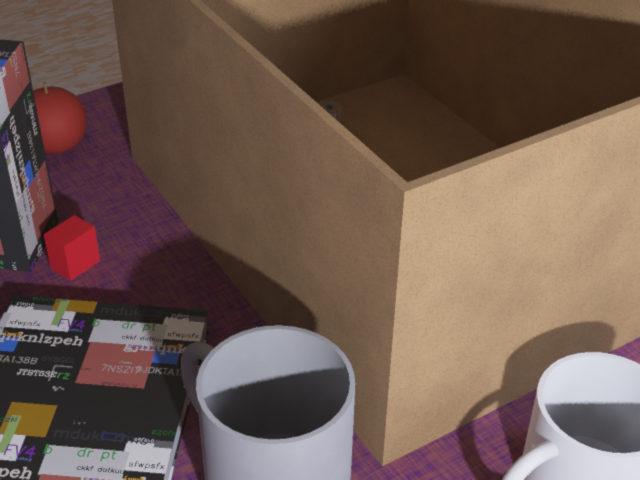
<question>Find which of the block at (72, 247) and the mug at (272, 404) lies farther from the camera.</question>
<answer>Looks like the block.</answer>
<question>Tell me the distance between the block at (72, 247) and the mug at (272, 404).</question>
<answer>Best guess: 224mm.</answer>
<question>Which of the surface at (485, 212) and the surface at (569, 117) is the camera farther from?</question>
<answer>It's the surface at (569, 117).</answer>
